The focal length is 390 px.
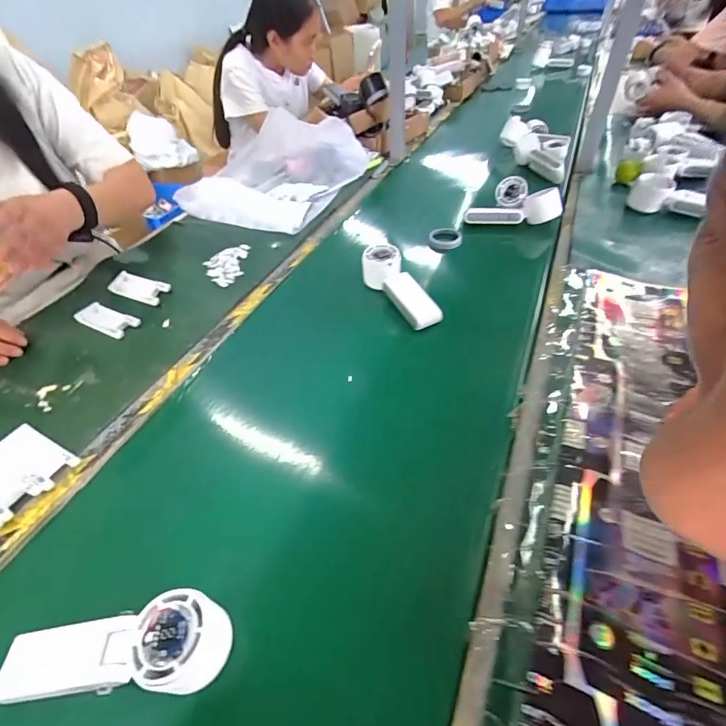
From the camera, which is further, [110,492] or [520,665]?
[110,492]

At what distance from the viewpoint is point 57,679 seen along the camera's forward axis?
272 mm

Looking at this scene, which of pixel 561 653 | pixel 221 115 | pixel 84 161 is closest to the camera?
pixel 561 653

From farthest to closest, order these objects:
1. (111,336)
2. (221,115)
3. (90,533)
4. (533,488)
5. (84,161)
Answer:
(221,115)
(84,161)
(111,336)
(90,533)
(533,488)

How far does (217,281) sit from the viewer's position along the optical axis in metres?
0.641

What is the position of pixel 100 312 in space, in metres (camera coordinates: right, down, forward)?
(-0.406, -0.078, 0.603)

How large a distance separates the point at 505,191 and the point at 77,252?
32.17 inches

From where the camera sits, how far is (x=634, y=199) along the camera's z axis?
692 millimetres

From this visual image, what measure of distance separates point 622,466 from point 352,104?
93.1 cm

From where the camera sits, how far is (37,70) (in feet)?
2.068

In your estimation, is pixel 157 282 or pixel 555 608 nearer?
pixel 555 608

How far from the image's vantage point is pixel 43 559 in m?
0.418

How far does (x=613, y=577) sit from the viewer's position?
1.006 ft

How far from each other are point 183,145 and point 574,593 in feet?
9.169

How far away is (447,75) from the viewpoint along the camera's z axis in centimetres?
124.3

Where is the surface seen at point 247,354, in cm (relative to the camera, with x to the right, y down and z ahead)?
(-17.0, -1.2, 57.4)

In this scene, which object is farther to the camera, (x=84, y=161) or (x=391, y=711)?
(x=84, y=161)

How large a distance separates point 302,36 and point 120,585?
1.279 m

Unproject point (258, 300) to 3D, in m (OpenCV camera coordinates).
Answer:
(-0.164, -0.097, 0.609)

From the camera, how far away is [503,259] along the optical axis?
0.797m

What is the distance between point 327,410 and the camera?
0.672 m

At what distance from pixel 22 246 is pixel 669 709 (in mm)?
790

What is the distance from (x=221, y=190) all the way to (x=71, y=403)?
464mm
